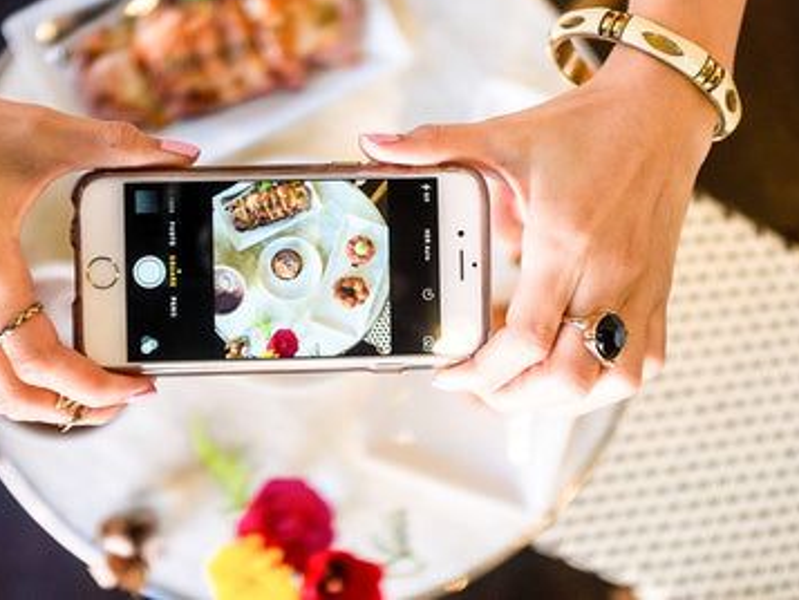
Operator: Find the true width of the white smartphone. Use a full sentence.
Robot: Side to side, the width of the white smartphone is about 7.5 cm.
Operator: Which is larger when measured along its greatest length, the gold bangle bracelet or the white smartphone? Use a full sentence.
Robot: Between the white smartphone and the gold bangle bracelet, the bigger item is the white smartphone.
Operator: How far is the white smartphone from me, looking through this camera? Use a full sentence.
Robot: Looking through the camera, the white smartphone is about 49.5 cm away.
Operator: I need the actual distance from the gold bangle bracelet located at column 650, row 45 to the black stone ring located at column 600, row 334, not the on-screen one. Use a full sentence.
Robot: distance from the gold bangle bracelet located at column 650, row 45 to the black stone ring located at column 600, row 334 is roughly 10.3 cm
